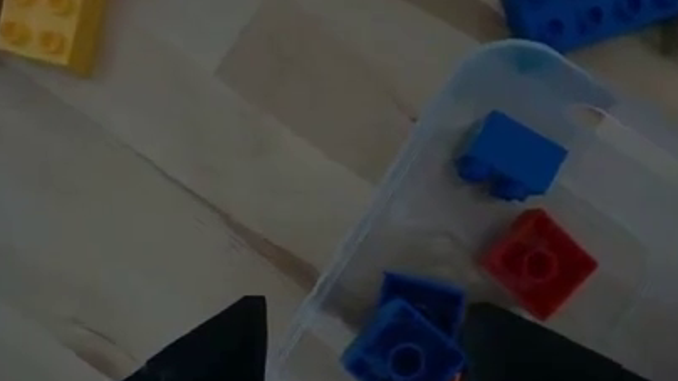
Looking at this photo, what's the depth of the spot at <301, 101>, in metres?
Approx. 0.241 m.

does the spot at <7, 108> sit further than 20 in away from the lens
No.

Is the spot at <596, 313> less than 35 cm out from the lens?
Yes.

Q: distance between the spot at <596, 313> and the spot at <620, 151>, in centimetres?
Approx. 7.1 cm.

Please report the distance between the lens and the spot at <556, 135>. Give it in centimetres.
Approx. 24.2 cm.

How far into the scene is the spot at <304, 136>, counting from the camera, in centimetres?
Approx. 24.1 cm.

